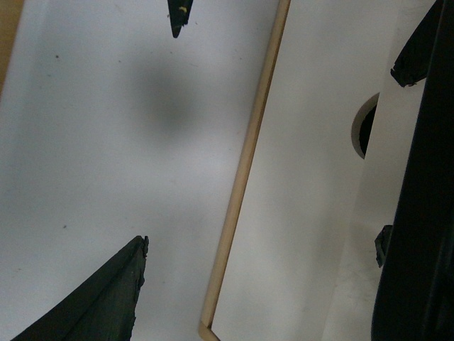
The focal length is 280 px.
In the approach direction, what's the distance between the fingertips and the wood strip at (245,163)?

I'd say 12.9cm.

